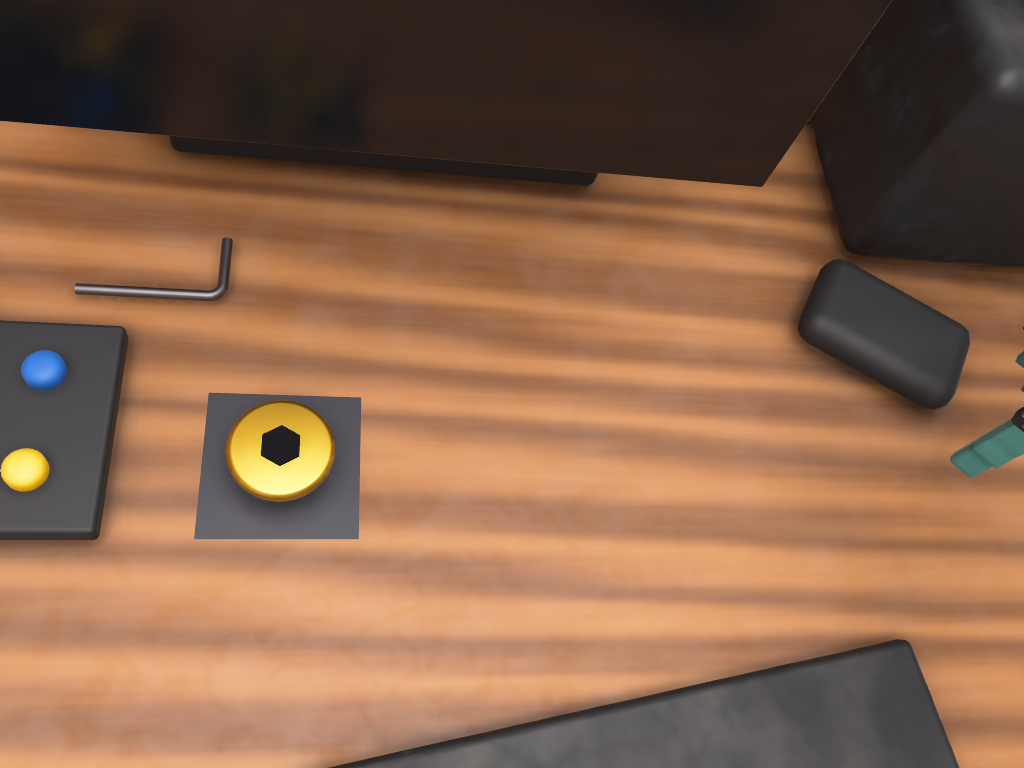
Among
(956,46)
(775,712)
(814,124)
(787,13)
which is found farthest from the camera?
(814,124)

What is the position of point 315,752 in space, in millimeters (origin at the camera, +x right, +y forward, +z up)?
(-119, 546, -223)

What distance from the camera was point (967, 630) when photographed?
2.194ft

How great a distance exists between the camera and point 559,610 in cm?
61.4

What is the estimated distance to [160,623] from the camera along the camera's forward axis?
561mm

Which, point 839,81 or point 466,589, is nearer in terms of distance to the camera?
point 466,589

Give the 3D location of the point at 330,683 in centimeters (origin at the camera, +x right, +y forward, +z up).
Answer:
(-11.4, 56.5, -18.8)

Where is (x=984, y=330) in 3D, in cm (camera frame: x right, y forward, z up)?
(42.2, 80.3, 4.8)

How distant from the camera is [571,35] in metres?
0.511

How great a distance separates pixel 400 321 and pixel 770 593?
34.0 centimetres

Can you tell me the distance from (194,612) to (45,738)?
0.104 meters

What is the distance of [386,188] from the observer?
74.2 cm

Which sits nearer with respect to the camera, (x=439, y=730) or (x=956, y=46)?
(x=439, y=730)

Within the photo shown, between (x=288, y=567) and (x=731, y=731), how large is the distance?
307 millimetres

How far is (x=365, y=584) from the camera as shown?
1.956 feet

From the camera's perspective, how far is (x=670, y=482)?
674 mm

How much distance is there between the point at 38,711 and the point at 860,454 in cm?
60.3

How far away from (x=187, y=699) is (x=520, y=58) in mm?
431

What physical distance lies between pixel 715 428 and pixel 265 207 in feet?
1.293

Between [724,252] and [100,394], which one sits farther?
[724,252]

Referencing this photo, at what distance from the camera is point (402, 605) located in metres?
0.595

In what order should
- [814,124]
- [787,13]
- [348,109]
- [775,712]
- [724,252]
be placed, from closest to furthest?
[787,13] → [348,109] → [775,712] → [724,252] → [814,124]

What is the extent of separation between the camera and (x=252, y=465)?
1.912ft
